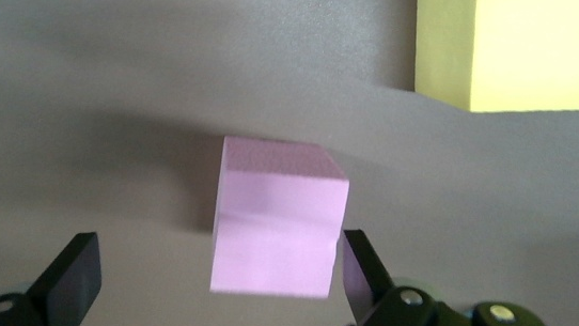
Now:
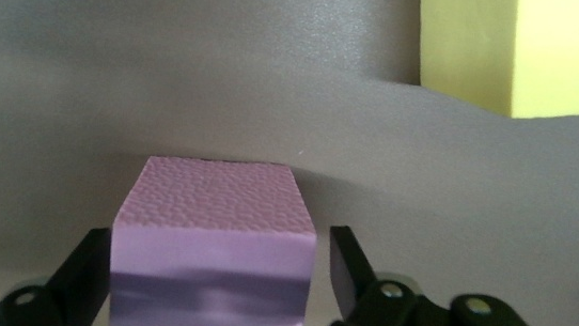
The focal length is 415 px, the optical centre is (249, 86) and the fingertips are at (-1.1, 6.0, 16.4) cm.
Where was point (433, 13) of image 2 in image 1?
[424, 43]
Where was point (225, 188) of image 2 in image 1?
[284, 156]
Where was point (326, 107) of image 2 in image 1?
[348, 105]
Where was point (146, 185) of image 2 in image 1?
[231, 151]
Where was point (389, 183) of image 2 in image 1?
[391, 160]
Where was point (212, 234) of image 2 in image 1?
[285, 178]
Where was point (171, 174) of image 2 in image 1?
[245, 147]
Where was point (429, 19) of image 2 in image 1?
[422, 47]
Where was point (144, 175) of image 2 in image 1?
[227, 147]
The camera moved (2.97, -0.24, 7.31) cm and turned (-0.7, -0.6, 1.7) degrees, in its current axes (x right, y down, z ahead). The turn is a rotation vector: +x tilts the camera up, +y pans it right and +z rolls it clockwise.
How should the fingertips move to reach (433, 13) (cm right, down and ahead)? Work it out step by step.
Match in image 1: (424, 43)
Lens distortion: small
Without the rotation = (424, 43) rotated by (0.7, 0.6, -1.7) degrees = (428, 32)
Shift in y = 32 - 13 = 19 px
Pixels from centre = 32 - 86 = -54 px
Depth = (focal length * move down - pixels from centre * move ahead) / shift = (415 * (-0.24) - (-54) * 7.31) / 19 = (-99.6 - (-394.74)) / 19 = 295.14 / 19 = 15.5 cm
Right of the camera = (x - centre x) * depth / focal length = (433 - 249) * 15.5 / 415 = 6.9 cm
Down from the camera = (y - centre y) * depth / focal length = (13 - 86) * 15.5 / 415 = -2.7 cm
Offset = (right, down, depth) - fingertips = (6.9, -2.7, 15.5) - (-1.1, 6.0, 16.4) = (8.0, -8.7, -0.9) cm
Between the fingers? no
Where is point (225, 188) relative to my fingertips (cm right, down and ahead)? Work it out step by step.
Match in image 1: (284, 156)
Lens distortion: small
Without the rotation = (284, 156) rotated by (0.7, 0.6, -1.7) degrees = (290, 150)
Shift in x = 290 - 225 = 65 px
Pixels from centre = 290 - 249 = 41 px
Depth = (focal length * move right - pixels from centre * move ahead) / shift = (415 * 2.97 - 41 * 7.31) / 65 = (1232.55 - 299.71) / 65 = 932.84 / 65 = 14.4 cm
Right of the camera = (x - centre x) * depth / focal length = (225 - 249) * 14.4 / 415 = -0.8 cm
Down from the camera = (y - centre y) * depth / focal length = (188 - 86) * 14.4 / 415 = 3.5 cm
Offset = (right, down, depth) - fingertips = (-0.8, 3.5, 14.4) - (-1.1, 6.0, 16.4) = (0.3, -2.5, -2.0) cm
Between the fingers? no
